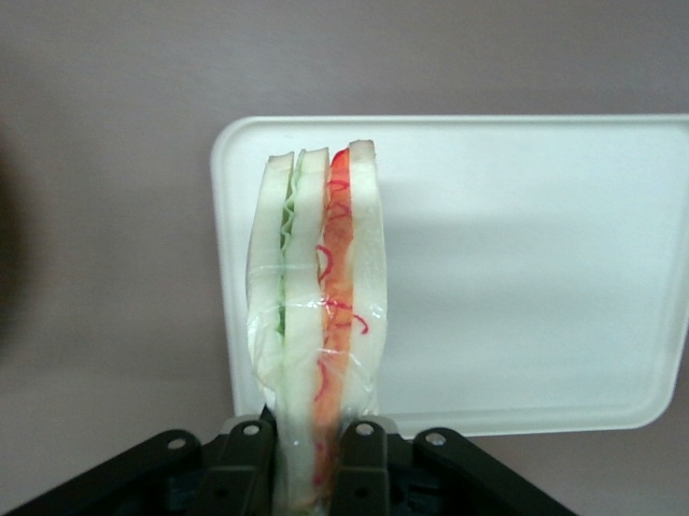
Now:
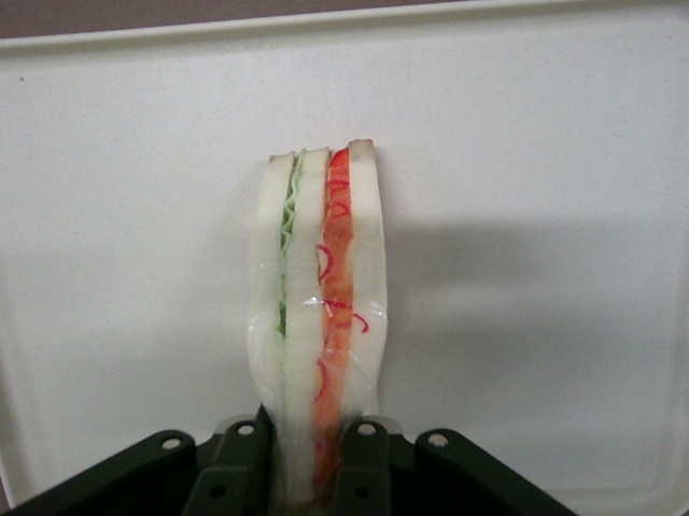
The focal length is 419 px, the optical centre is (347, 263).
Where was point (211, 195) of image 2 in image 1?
[400, 214]
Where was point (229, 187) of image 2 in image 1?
[412, 210]
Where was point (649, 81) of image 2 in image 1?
[662, 162]
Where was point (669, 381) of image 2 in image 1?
[656, 337]
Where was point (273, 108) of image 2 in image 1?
[447, 163]
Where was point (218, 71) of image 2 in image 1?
[416, 139]
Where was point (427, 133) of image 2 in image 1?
[536, 185]
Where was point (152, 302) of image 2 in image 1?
hidden
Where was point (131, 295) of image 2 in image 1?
hidden
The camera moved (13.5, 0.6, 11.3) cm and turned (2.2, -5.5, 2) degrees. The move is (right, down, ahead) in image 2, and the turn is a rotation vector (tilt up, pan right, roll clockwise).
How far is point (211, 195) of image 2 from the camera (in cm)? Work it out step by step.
Match in image 1: (400, 214)
Lens distortion: small
Corrected for the turn = (400, 214) rotated by (-2.2, 5.5, -2) degrees = (440, 227)
Disparity in x = 440 − 211 = 229 px
Pixels from centre = 440 − 347 = 93 px
Depth = (focal length × move right − pixels from centre × move ahead) ÷ disparity = (419 × 13.5 − 93 × 11.3) ÷ 229 = (5656.5 − 1050.9) ÷ 229 = 4605.6 ÷ 229 = 20.1 cm
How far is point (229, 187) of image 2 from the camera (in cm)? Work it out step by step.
Match in image 1: (412, 210)
Lens distortion: small
Corrected for the turn = (412, 210) rotated by (-2.2, 5.5, -2) degrees = (452, 222)
Disparity in x = 452 − 229 = 223 px
Pixels from centre = 452 − 347 = 105 px
Depth = (focal length × move right − pixels from centre × move ahead) ÷ disparity = (419 × 13.5 − 105 × 11.3) ÷ 223 = (5656.5 − 1186.5) ÷ 223 = 4470 ÷ 223 = 20.0 cm
